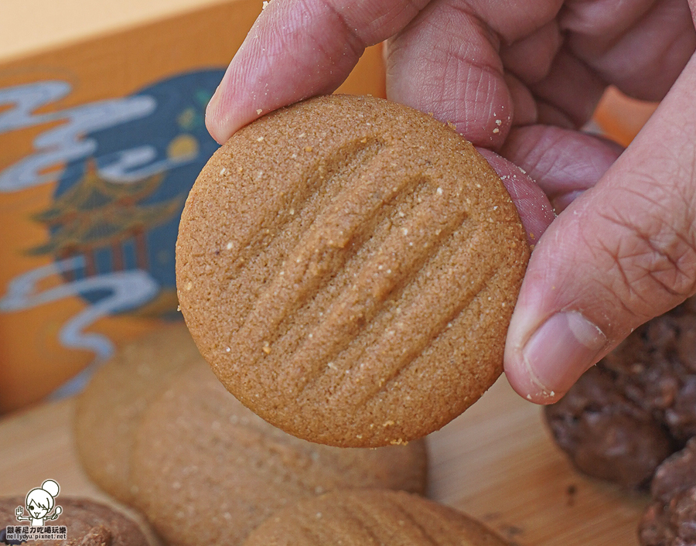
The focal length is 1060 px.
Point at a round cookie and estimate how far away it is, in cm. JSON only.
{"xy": [349, 271], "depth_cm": 18.2}
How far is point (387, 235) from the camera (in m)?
0.182
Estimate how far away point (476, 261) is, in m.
0.181
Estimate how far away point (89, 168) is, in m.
0.265
